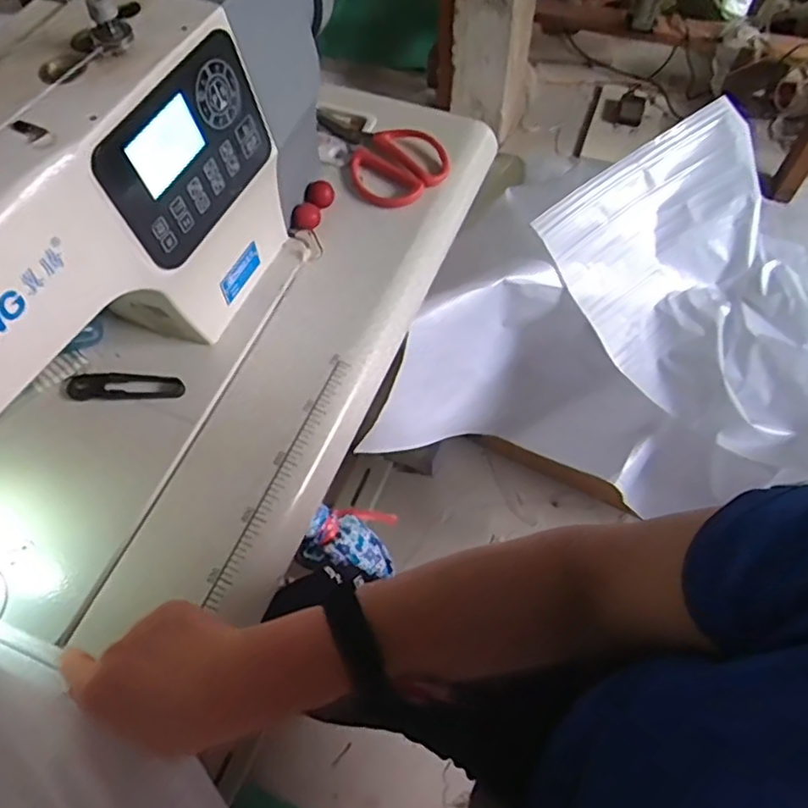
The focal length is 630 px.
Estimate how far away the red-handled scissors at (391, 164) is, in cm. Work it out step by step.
Edges: (319, 126), (449, 157)
Real size across the view ≈ 14.2 cm
Size in pixels = √((449 − 319)² + (157 − 126)²) = 134 px
Depth = focal length × real size / size in pixels = 630 × 14.2 / 134 = 66.8 cm
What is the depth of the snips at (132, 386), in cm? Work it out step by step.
Edges: (65, 387), (185, 385)
Real size across the view ≈ 10.3 cm
Size in pixels = √((185 − 65)² + (387 − 385)²) = 120 px
Depth = focal length × real size / size in pixels = 630 × 10.3 / 120 = 54.1 cm
